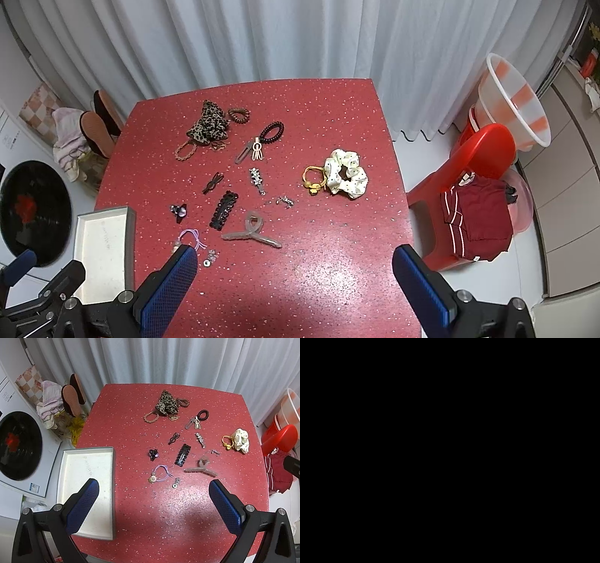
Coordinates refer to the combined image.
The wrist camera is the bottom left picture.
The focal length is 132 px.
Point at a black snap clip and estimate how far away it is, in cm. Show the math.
Location: (183, 455)
Opposite edges: (177, 465), (187, 444)
Size in the image = √((187 - 177)² + (465 - 444)²) = 23 px
Actual size ≈ 7.9 cm
Depth = focal length × actual size / size in the image = 132 × 7.9 / 23 = 45.3 cm
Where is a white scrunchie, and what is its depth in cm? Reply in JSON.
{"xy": [241, 440], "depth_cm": 39.4}
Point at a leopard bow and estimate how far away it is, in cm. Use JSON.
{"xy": [166, 403], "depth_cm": 50.0}
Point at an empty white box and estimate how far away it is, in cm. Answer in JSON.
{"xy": [91, 466], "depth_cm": 41.2}
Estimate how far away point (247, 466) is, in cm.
39.4
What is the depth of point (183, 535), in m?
0.30
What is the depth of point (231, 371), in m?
0.63
